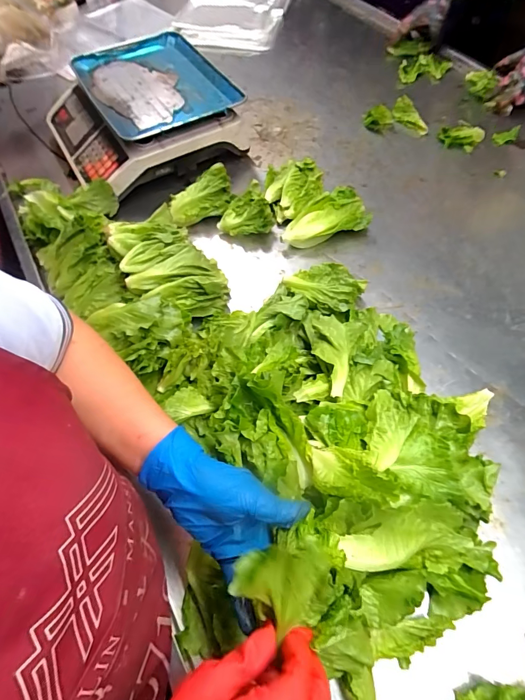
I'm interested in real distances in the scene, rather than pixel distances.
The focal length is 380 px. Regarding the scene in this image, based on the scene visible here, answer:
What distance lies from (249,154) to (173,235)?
1.128 ft

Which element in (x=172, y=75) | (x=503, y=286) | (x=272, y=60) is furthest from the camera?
(x=272, y=60)

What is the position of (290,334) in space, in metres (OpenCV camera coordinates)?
(0.039, -0.021, 0.516)

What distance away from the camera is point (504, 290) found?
582 millimetres

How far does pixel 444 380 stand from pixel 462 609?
0.265 metres

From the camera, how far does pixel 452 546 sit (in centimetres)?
36.7

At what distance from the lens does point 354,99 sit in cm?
87.5

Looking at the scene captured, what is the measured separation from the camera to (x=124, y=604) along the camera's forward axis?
0.264 metres

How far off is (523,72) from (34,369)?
100.8 cm

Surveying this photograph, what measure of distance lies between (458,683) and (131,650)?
1.038 ft

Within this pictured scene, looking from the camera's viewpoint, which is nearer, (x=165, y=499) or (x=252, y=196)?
(x=165, y=499)

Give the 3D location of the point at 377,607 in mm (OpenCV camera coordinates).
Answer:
(104, 232, 339)

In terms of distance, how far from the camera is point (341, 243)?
650 mm

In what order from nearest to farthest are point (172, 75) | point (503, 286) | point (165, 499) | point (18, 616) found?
1. point (18, 616)
2. point (165, 499)
3. point (503, 286)
4. point (172, 75)

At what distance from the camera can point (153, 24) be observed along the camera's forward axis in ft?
3.918

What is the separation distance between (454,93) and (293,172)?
1.657 feet

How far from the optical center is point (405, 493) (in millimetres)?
378

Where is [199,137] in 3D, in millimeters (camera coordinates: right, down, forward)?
(-115, -389, 688)

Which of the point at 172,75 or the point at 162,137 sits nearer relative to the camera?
the point at 162,137

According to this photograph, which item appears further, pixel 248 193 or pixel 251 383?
pixel 248 193

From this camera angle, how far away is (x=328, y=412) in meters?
0.406

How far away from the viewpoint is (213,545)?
1.040 ft

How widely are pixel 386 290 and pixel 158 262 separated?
1.164 feet
